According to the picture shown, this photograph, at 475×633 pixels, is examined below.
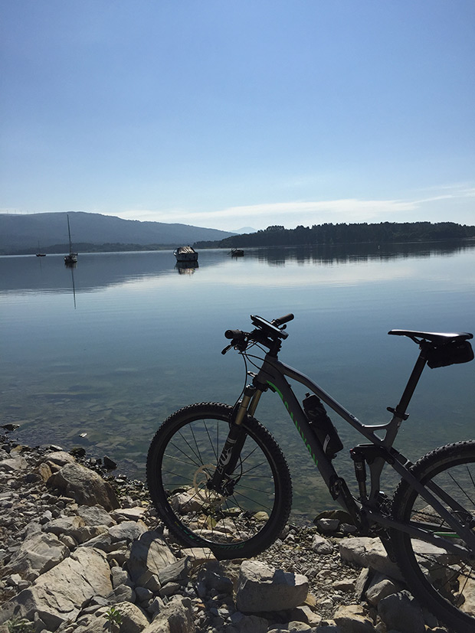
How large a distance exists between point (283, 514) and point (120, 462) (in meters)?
4.01

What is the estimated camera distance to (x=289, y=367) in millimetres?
3766

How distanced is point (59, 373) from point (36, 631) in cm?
998

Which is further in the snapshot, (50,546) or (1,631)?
(50,546)

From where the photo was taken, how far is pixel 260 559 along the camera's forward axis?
166 inches

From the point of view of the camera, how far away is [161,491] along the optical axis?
420 cm

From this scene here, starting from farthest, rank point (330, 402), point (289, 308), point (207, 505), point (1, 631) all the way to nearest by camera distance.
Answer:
point (289, 308) > point (207, 505) > point (330, 402) > point (1, 631)

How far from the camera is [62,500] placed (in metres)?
5.25

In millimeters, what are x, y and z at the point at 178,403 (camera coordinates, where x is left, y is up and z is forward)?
(1115, -1662, 9547)

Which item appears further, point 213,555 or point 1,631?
point 213,555

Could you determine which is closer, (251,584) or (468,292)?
(251,584)

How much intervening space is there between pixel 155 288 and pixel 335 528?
33.6 metres

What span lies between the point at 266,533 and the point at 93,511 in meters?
1.94

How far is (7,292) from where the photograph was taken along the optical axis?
38.7 meters

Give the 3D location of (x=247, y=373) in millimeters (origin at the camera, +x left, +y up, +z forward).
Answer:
(-82, -447, 3959)

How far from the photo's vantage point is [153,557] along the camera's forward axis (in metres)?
3.72

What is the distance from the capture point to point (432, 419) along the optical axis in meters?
8.45

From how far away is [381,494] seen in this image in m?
3.45

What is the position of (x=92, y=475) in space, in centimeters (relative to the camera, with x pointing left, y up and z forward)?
(162, -178, 561)

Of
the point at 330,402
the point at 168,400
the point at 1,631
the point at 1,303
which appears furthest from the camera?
the point at 1,303

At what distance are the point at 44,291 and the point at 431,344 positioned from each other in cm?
3891

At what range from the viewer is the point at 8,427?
854 cm

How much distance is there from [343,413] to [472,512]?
3.52 ft
